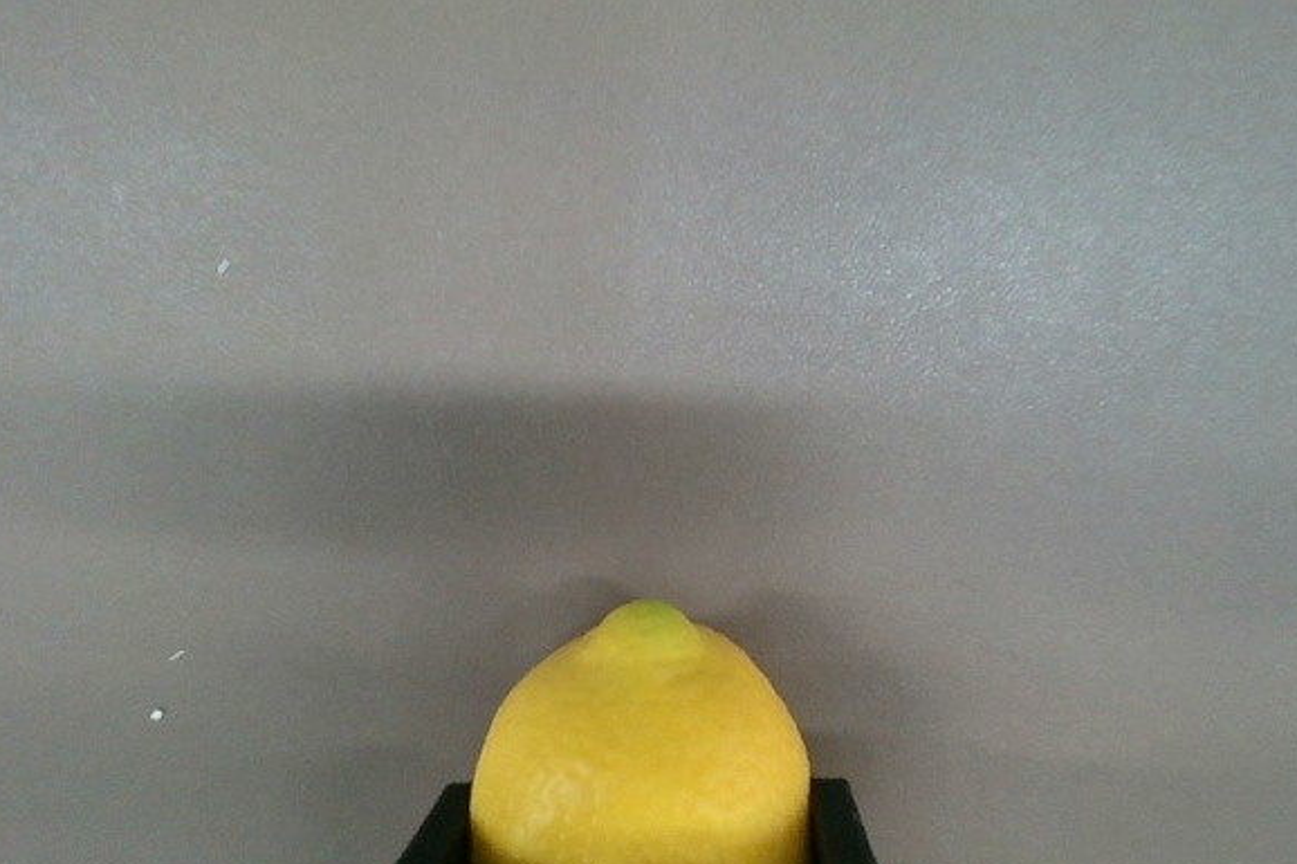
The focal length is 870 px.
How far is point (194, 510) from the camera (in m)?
0.184
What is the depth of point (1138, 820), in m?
0.183
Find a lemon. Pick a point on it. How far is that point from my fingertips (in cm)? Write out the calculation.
Where the fingertips would meet: at (646, 820), depth ~ 16.4 cm
Lemon: at (640, 775), depth ~ 13.4 cm
Forward = object depth - fingertip depth = 13.4 - 16.4 = -3.0 cm
Right of the fingertips ~ 0.1 cm
Down from the fingertips ~ -1.8 cm
Straight-line distance = sqrt(forward**2 + right**2 + down**2) = sqrt((-3.0)**2 + 0.1**2 + (-1.8)**2) = 3.5 cm
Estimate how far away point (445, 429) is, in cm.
17.8
